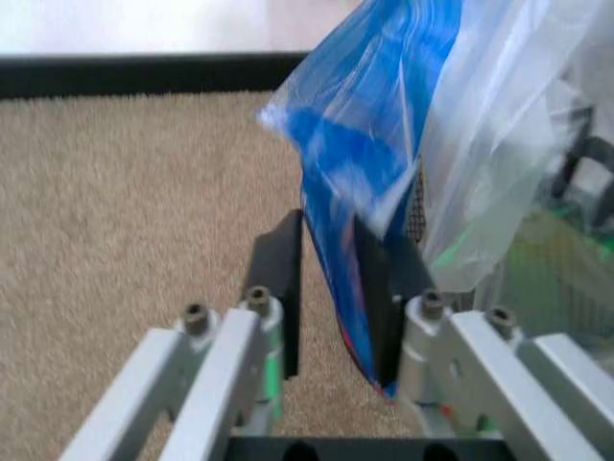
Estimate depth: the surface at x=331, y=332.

roughly 32.4 centimeters

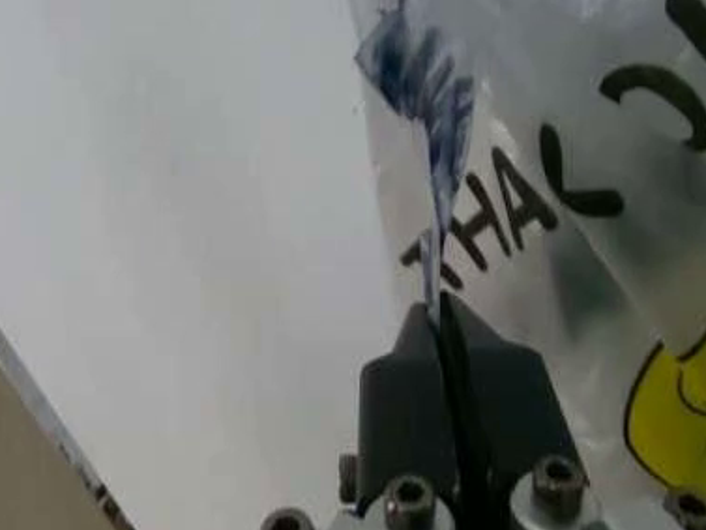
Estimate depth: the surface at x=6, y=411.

roughly 199.8 centimeters

